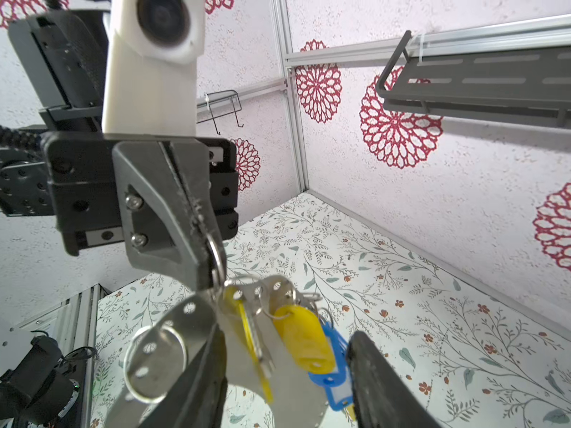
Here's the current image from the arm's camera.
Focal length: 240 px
(1) Which of these is closer to the viewer: point [444, 106] or point [428, 186]?
Solution: Point [444, 106].
(2) Tell me how far into the scene point [134, 121] sits, measured from the camera. (in metres)
Solution: 0.13 m.
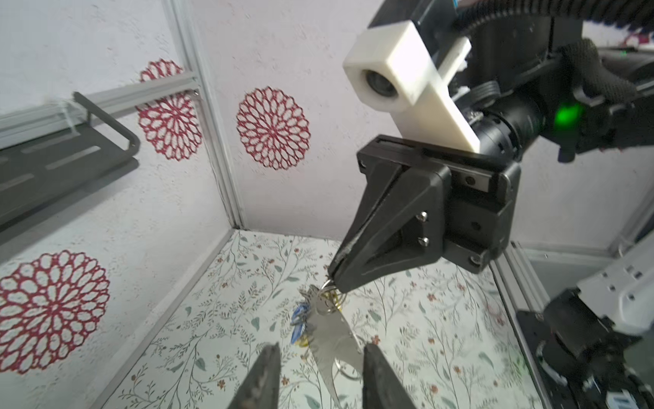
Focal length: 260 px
(3) Which of these is closer to the viewer: point [438, 224] or point [439, 296]?
Solution: Point [438, 224].
(4) Tell me how far into the scene point [67, 74] sits, measured from the camera. (in metres)
Solution: 0.39 m.
